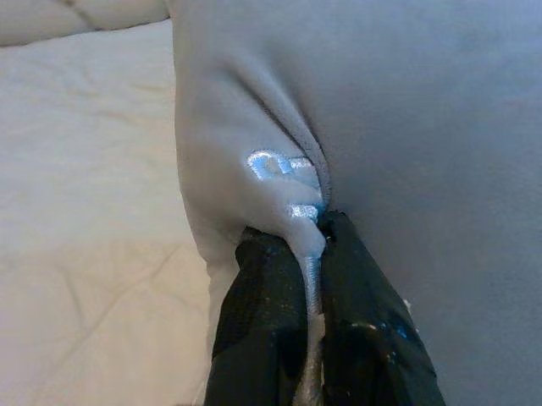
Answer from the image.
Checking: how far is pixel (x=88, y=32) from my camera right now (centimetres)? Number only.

96.4

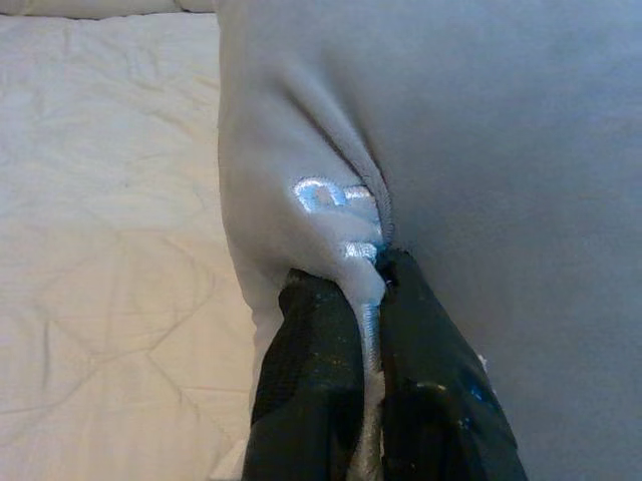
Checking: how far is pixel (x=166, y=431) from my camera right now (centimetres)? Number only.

25.7

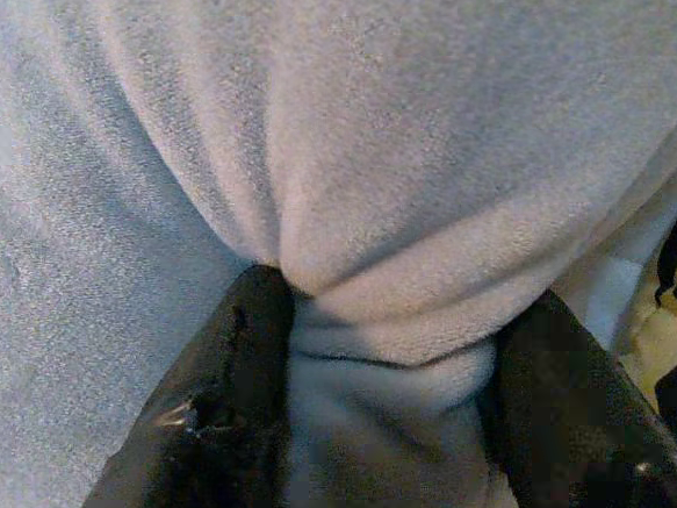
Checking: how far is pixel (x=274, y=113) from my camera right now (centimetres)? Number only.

6.5

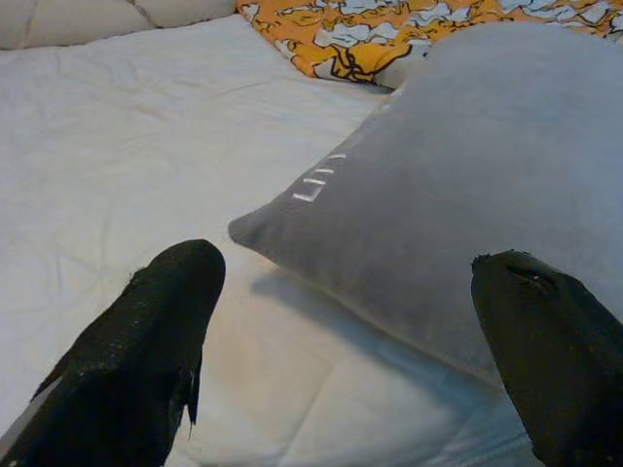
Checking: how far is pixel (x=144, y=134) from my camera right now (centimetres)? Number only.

58.3

